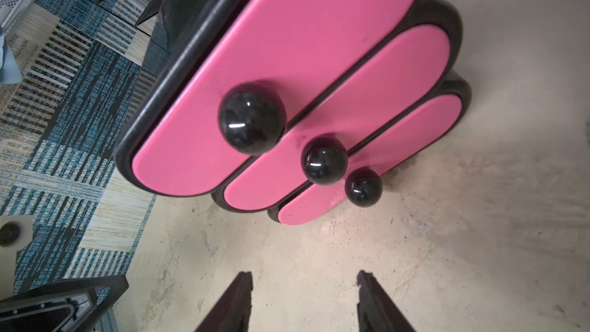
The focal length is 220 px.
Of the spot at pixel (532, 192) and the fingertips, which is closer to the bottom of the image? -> The fingertips
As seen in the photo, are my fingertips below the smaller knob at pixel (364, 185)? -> Yes
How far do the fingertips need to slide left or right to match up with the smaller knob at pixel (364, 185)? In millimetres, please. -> Right: 46 mm
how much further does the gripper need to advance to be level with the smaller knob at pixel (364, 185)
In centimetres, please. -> Around 8.4 cm
